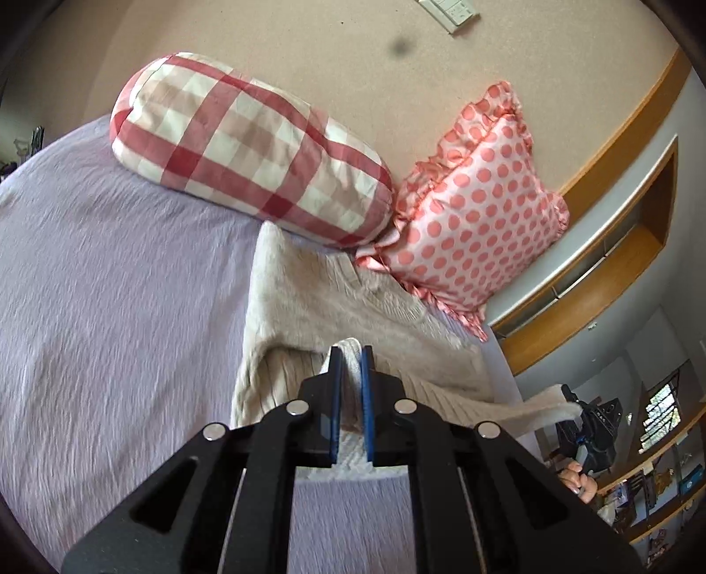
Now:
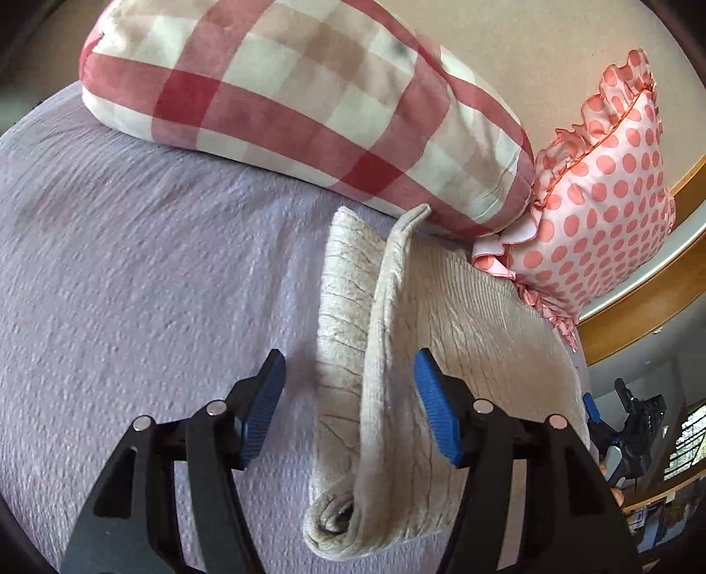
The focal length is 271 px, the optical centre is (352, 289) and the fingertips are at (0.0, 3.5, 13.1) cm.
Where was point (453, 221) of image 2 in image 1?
[333, 233]
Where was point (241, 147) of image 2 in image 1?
[209, 191]
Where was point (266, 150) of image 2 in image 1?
[222, 193]
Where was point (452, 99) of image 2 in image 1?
[324, 157]
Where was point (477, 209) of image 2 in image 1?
[345, 223]
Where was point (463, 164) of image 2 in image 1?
[330, 195]
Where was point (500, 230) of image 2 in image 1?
[373, 238]
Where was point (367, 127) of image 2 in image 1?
[273, 180]
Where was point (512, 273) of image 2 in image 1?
[386, 267]
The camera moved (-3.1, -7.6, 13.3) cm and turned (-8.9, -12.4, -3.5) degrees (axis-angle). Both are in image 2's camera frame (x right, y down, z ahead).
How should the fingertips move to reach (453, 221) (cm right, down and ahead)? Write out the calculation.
Same point in image 1: (333, 233)
Lens distortion: too large to triangulate
Depth by eye ~ 21.7 cm
Right of the camera ~ 8.7 cm
Down from the camera ~ -5.8 cm
From the fingertips = (right, down, depth) - fingertips = (8.7, -5.8, 21.7) - (0.0, 3.5, 13.1) = (8.7, -9.3, 8.6) cm
If I closed now, would that point be between the fingertips? no
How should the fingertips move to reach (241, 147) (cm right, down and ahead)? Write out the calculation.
Same point in image 1: (209, 191)
Lens distortion: too large to triangulate
Depth by eye ~ 13.7 cm
Right of the camera ~ -6.7 cm
Down from the camera ~ -8.5 cm
From the fingertips = (right, down, depth) - fingertips = (-6.7, -8.5, 13.7) - (0.0, 3.5, 13.1) = (-6.7, -12.0, 0.6) cm
If I closed now, would that point be between the fingertips? no
